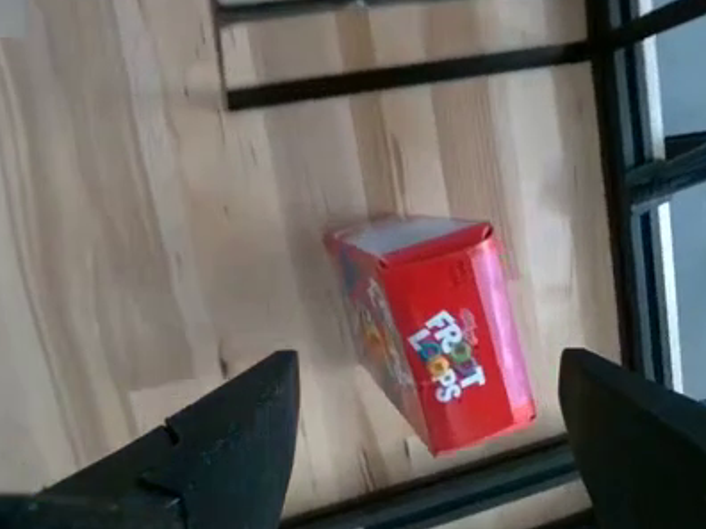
Along the tool axis, the red box at (419, 264) sits beyond the tool tip by 78 mm.
